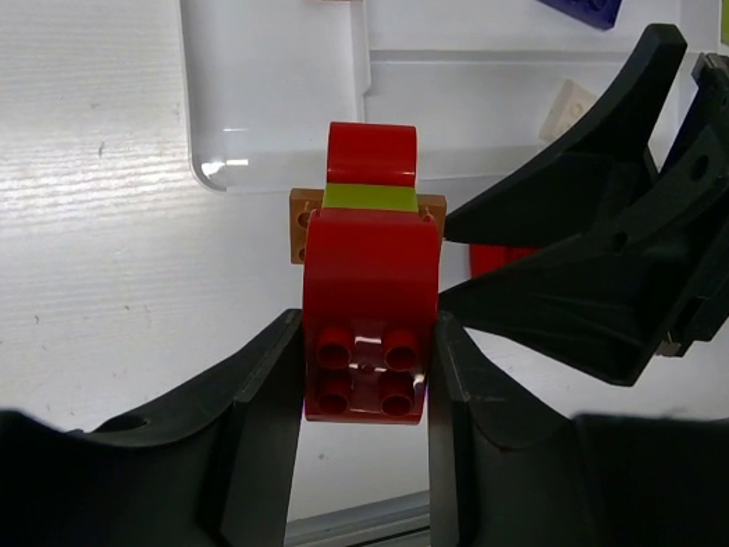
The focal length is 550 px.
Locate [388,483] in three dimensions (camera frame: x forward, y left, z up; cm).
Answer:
(41.5, -1.9, -15.9)

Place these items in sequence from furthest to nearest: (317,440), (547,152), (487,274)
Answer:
(317,440) > (547,152) > (487,274)

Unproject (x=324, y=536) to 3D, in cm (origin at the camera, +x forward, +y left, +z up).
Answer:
(40.9, 2.9, -19.5)

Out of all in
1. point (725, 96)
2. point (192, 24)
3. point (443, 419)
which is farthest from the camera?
point (192, 24)

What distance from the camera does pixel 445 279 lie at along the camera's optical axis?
0.398 metres

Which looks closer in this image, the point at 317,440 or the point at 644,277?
the point at 644,277

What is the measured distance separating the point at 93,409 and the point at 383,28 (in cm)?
31.1

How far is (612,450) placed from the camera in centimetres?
3.3

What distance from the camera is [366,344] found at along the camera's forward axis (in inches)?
5.38

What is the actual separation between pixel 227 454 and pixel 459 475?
31mm

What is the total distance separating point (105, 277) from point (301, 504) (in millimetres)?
210

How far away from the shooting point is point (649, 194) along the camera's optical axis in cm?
16.7

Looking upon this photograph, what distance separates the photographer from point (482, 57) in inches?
14.77

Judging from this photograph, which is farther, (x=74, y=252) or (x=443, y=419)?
(x=74, y=252)

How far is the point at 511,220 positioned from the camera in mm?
247

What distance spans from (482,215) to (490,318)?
55 mm

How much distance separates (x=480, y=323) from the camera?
0.218 metres

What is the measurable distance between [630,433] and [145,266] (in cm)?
35.2

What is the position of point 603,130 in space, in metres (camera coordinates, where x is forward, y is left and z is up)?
(0.212, -0.095, 0.057)

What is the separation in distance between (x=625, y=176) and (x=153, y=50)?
0.906 feet

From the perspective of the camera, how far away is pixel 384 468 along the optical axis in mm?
412

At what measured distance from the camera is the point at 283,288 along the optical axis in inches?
14.64

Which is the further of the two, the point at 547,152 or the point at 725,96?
the point at 547,152
